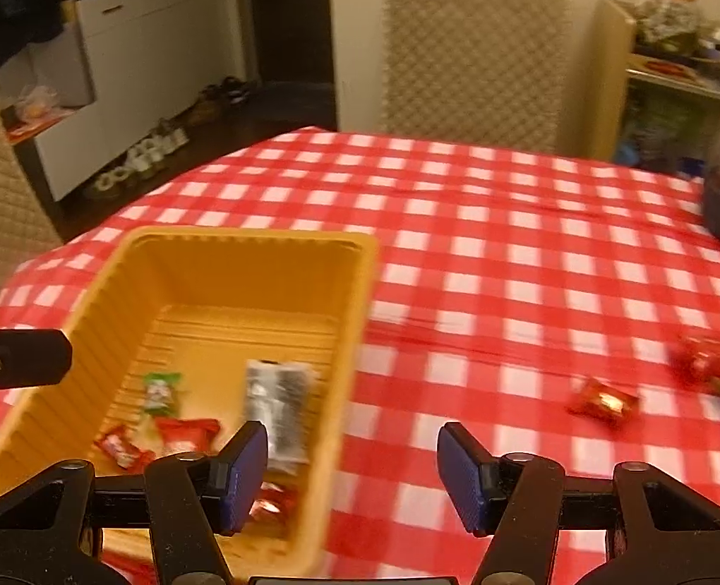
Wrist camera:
Query: Given 8.2 in, is point (557, 335) nearer the camera than that?
Result: no
Query: Checking: how far is point (658, 196) from my camera right now (inches)?
Result: approximately 22.6 in
Query: Find the distance between point (522, 440) and point (658, 196). Report lengths in inches.
Result: approximately 16.6 in
